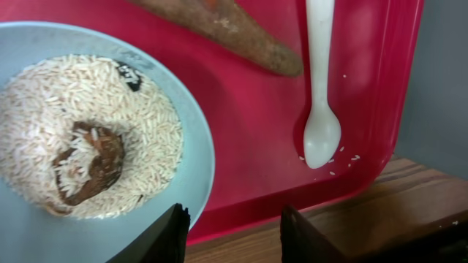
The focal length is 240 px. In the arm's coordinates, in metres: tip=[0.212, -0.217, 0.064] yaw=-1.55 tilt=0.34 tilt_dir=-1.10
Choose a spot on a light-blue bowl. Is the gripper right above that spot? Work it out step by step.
Light-blue bowl: pixel (194, 157)
Spot straight below the gripper: (200, 149)
Offset right in the picture ≈ -0.008 m
Offset up in the picture ≈ 0.005 m, after correcting for the viewing angle (in raw pixels, the point is below the landing spot)
Picture right, in the arm's axes = (cos(yaw), sin(yaw)) = (cos(-1.55), sin(-1.55)) = (0.021, -1.000)
Picture up, in the arm's axes = (-sin(yaw), cos(yaw)) = (1.000, 0.021)
Move = offset right × picture right + offset up × picture up = -0.008 × (0.021, -1.000) + 0.005 × (1.000, 0.021) = (0.005, 0.008) m
Goal = tip + move = (0.212, -0.217) + (0.005, 0.008) = (0.217, -0.209) m
Distance to move = √(0.005² + 0.008²) = 0.009 m
Lined up (within 0.02 m)? 0.009 < 0.02, so yes
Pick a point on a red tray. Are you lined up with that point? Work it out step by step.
Red tray: pixel (256, 146)
Spot straight below the gripper: (200, 149)
Offset right in the picture ≈ 0.041 m
Offset up in the picture ≈ -0.002 m
Picture right, in the arm's axes = (cos(yaw), sin(yaw)) = (cos(-1.55), sin(-1.55)) = (0.021, -1.000)
Picture up, in the arm's axes = (-sin(yaw), cos(yaw)) = (1.000, 0.021)
Move = offset right × picture right + offset up × picture up = 0.041 × (0.021, -1.000) + (-0.002) × (1.000, 0.021) = (-0.001, -0.041) m
Goal = tip + move = (0.212, -0.217) + (-0.001, -0.041) = (0.211, -0.258) m
Distance to move = √((-0.001)² + (-0.041)²) = 0.041 m
Lined up (within 0.02 m)? 0.041 ≥ 0.02, so no
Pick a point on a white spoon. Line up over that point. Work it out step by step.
White spoon: pixel (322, 109)
Spot straight below the gripper: (200, 149)
Offset right in the picture ≈ 0.090 m
Offset up in the picture ≈ 0.024 m
Picture right, in the arm's axes = (cos(yaw), sin(yaw)) = (cos(-1.55), sin(-1.55)) = (0.021, -1.000)
Picture up, in the arm's axes = (-sin(yaw), cos(yaw)) = (1.000, 0.021)
Move = offset right × picture right + offset up × picture up = 0.090 × (0.021, -1.000) + 0.024 × (1.000, 0.021) = (0.026, -0.089) m
Goal = tip + move = (0.212, -0.217) + (0.026, -0.089) = (0.238, -0.306) m
Distance to move = √(0.026² + (-0.089)²) = 0.093 m
Lined up to begin with (within 0.02 m)? 0.093 ≥ 0.02, so no
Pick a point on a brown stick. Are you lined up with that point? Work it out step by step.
Brown stick: pixel (234, 29)
Spot straight below the gripper: (200, 149)
Offset right in the picture ≈ 0.016 m
Offset up in the picture ≈ 0.075 m
Picture right, in the arm's axes = (cos(yaw), sin(yaw)) = (cos(-1.55), sin(-1.55)) = (0.021, -1.000)
Picture up, in the arm's axes = (-sin(yaw), cos(yaw)) = (1.000, 0.021)
Move = offset right × picture right + offset up × picture up = 0.016 × (0.021, -1.000) + 0.075 × (1.000, 0.021) = (0.075, -0.014) m
Goal = tip + move = (0.212, -0.217) + (0.075, -0.014) = (0.287, -0.231) m
Distance to move = √(0.075² + (-0.014)²) = 0.076 m
Lined up (within 0.02 m)? 0.076 ≥ 0.02, so no
